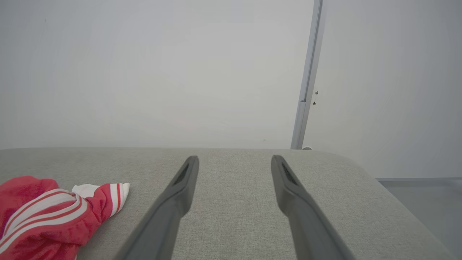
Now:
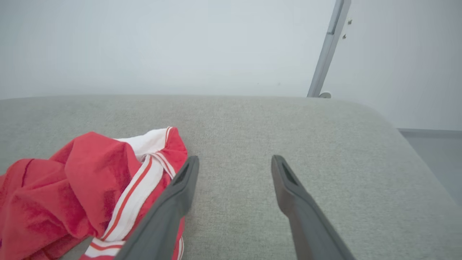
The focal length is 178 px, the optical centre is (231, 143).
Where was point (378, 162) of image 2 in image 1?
[352, 198]
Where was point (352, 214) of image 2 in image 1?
hidden
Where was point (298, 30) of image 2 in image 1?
[276, 99]
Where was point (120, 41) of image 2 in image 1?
[131, 105]
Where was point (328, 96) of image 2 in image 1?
[308, 149]
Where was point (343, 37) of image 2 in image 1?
[313, 103]
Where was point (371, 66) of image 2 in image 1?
[342, 125]
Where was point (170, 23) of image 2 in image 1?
[175, 93]
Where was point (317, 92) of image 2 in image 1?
[299, 147]
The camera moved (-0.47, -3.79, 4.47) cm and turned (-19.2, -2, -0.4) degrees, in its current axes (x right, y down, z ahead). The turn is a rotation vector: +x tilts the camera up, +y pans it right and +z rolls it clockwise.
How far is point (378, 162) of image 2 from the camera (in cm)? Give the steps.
Same point in image 1: (352, 198)
Lens distortion: small
Corrected for the turn = (352, 198) rotated by (19.2, 2, 0.4) degrees = (355, 138)
Parallax in y = 138 − 162 = -24 px
Pixels from centre = 138 − 143 = -5 px
Depth = (focal length × move down − pixels from centre × move ahead) ÷ parallax = (178 × (-3.79) − (-5) × 4.47) ÷ (-24) = (-674.62 − (-22.35)) ÷ (-24) = -652.27 ÷ (-24) = 27.2 cm
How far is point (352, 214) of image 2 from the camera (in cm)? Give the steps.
Same point in image 1: hidden, so can't triangulate
Depth by eye ≈ 21.5 cm
